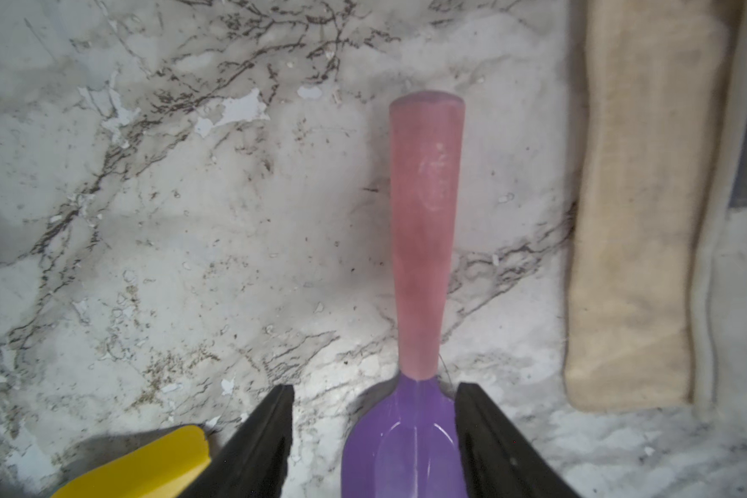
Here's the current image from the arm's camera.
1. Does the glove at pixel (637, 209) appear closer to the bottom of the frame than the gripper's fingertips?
no
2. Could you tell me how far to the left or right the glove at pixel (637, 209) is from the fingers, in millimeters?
116 mm right
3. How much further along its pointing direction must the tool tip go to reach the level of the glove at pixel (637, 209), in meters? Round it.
0.05 m
